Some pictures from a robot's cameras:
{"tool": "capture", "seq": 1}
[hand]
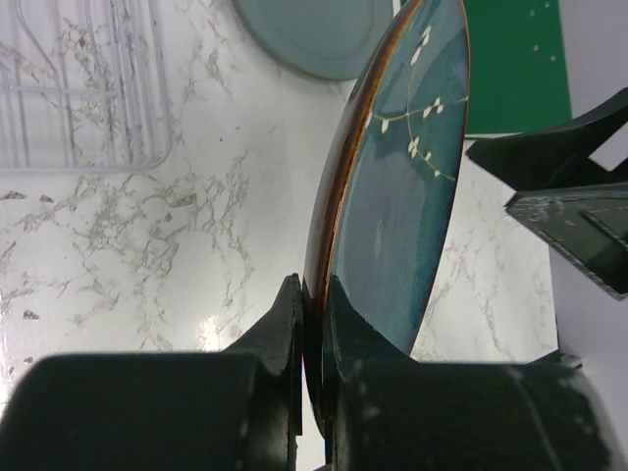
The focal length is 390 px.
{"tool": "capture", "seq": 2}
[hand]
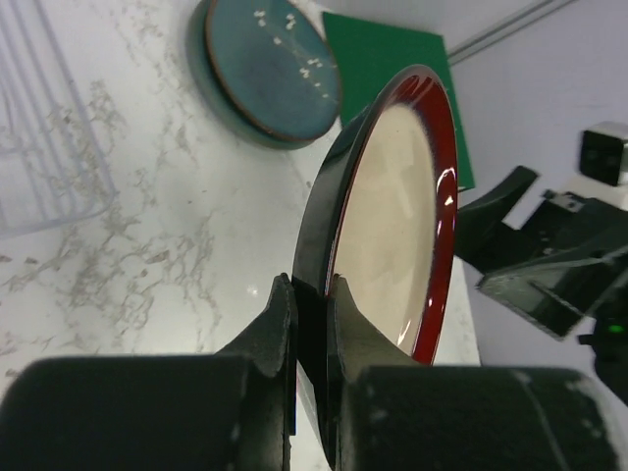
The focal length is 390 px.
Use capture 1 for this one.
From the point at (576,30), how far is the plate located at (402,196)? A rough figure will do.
72 centimeters

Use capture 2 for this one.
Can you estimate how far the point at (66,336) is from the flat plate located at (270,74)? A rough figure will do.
39 centimeters

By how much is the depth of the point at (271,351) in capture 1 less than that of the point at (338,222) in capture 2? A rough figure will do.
4 centimeters

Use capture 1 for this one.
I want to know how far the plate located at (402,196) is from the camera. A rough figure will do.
21 centimeters

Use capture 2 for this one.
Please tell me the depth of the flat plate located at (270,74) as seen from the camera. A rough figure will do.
52 centimeters

